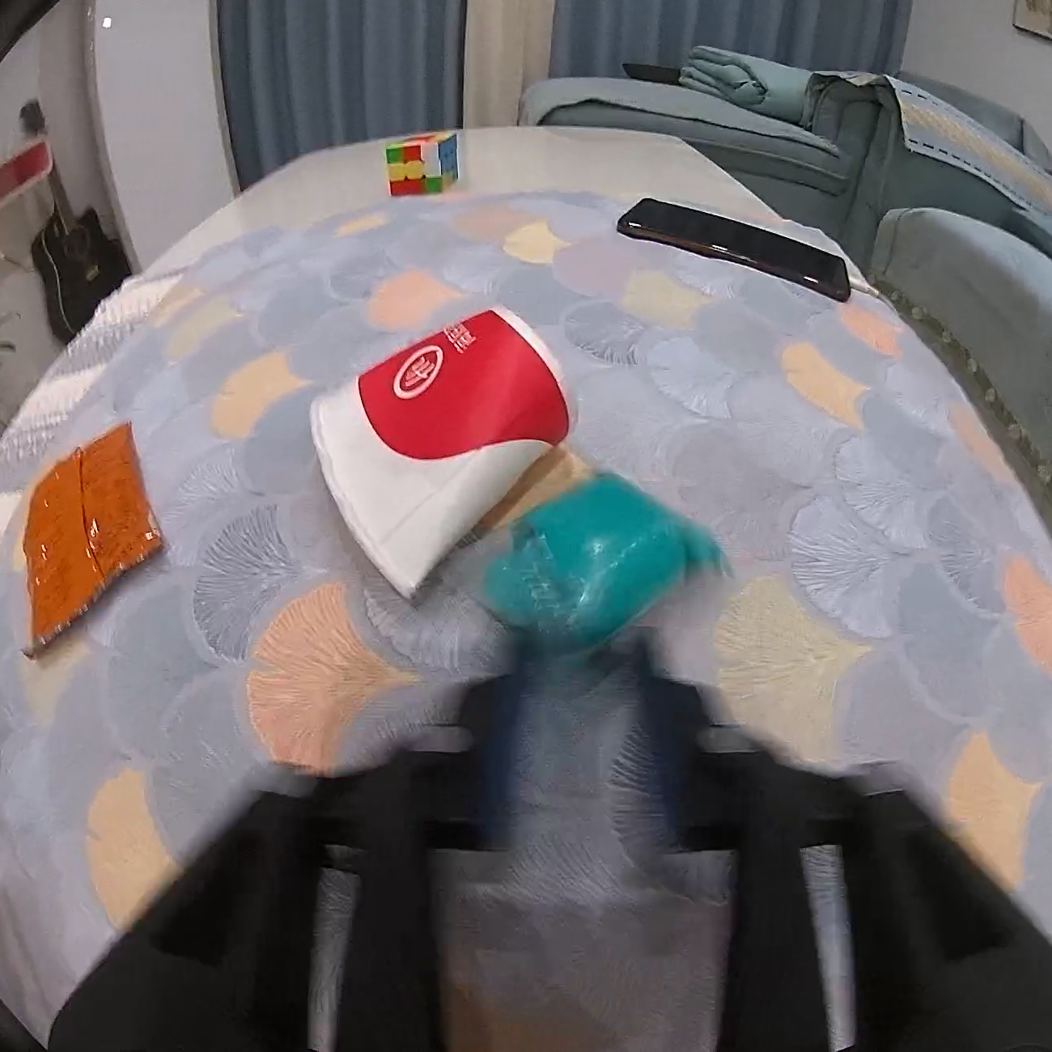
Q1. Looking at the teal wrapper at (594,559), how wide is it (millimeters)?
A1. The real-world width of the teal wrapper at (594,559) is close to 51 mm.

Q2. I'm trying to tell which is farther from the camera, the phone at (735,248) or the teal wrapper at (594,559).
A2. From the camera's viewpoint, the farther of the phone at (735,248) and the teal wrapper at (594,559) is the phone.

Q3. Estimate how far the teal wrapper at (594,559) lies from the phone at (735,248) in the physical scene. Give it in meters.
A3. The distance separating the phone at (735,248) and the teal wrapper at (594,559) is roughly 0.276 m.

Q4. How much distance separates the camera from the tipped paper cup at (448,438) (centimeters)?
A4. Relative to the camera, the tipped paper cup at (448,438) sits at a depth of 13.3 cm.

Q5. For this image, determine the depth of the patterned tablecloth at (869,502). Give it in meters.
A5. From the viewpoint of this photo, the patterned tablecloth at (869,502) is 0.169 m away.

